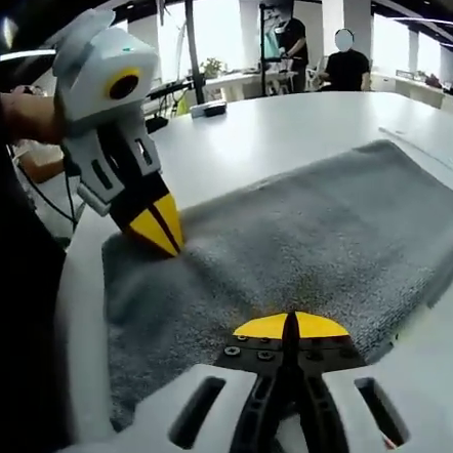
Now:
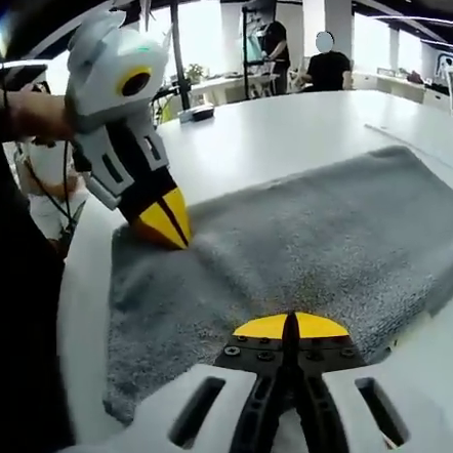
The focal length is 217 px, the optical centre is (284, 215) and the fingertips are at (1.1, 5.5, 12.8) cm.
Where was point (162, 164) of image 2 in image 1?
[154, 169]
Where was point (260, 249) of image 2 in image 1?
[255, 252]
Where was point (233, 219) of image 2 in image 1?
[225, 222]
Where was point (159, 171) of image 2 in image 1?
[150, 176]
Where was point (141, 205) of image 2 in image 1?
[132, 212]
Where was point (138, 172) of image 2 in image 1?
[129, 178]
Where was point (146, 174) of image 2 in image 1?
[136, 180]
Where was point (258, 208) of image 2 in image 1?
[250, 210]
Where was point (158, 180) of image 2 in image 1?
[149, 186]
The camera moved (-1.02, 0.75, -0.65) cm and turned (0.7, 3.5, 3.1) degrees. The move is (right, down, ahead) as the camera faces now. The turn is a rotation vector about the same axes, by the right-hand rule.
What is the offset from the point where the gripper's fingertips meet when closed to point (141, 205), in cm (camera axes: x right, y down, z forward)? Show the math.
In image 1: (132, 212)
Lens distortion: too large to triangulate
Depth by eye ≈ 14.3 cm
Right of the camera ≈ -11.2 cm
Down from the camera ≈ -0.8 cm
From the fingertips = (right, down, depth) − fingertips = (-11.2, -0.8, 14.3) − (1.1, 5.5, 12.8) = (-12.3, -6.3, 1.5) cm
Between the fingers? no
